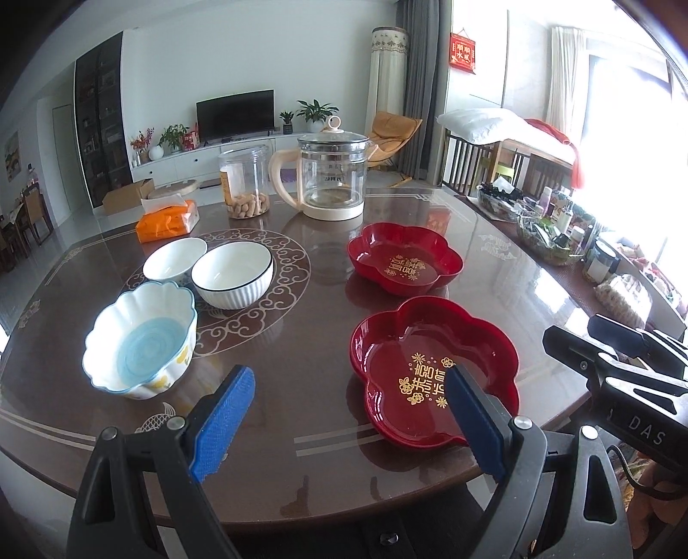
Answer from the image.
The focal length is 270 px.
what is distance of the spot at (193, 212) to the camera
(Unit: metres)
The depth is 0.512 m.
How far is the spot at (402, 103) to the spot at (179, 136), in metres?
It comes to 2.446 m.
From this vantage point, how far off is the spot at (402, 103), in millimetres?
It's roughly 2207 mm from the lens.
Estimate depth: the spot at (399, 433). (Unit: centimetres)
Approximately 21.4 cm.
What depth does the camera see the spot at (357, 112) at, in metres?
2.469 m or so.
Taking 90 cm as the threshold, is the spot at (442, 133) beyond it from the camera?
yes
